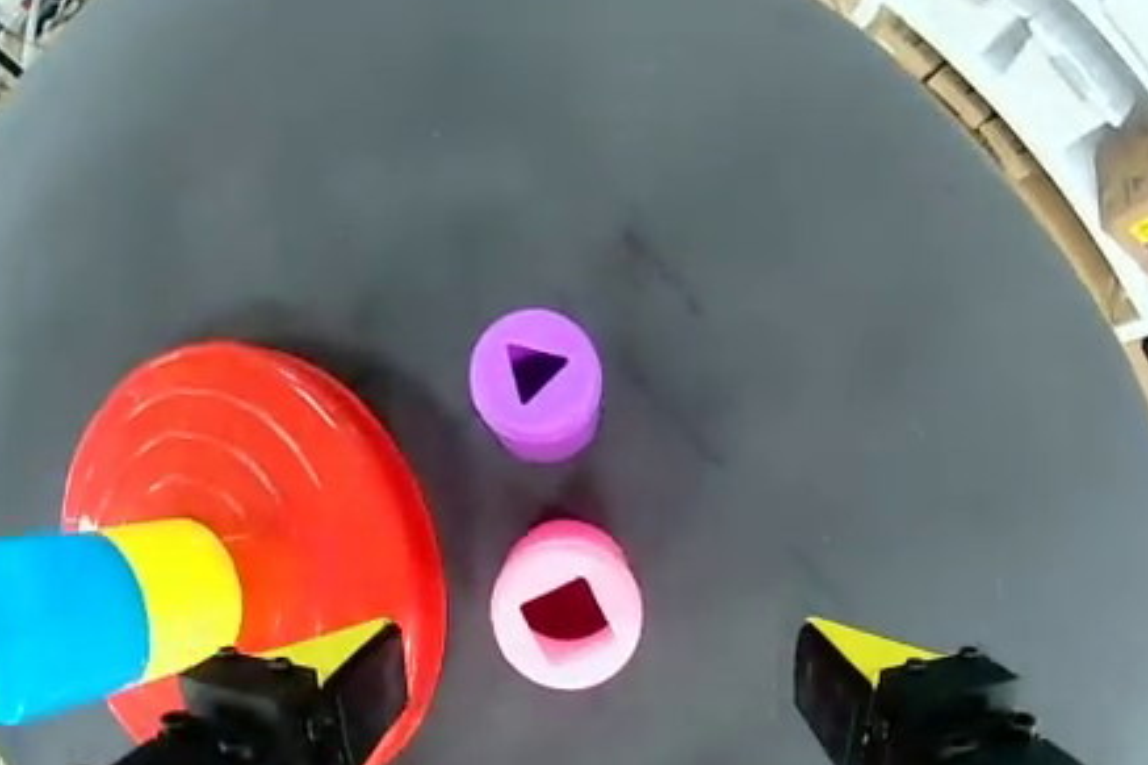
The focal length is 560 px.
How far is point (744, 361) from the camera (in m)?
0.19
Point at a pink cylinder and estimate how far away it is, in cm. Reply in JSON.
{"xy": [563, 598], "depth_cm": 12.4}
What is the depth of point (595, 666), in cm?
12.3
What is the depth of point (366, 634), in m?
0.09
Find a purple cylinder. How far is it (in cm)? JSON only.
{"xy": [534, 371], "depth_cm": 13.2}
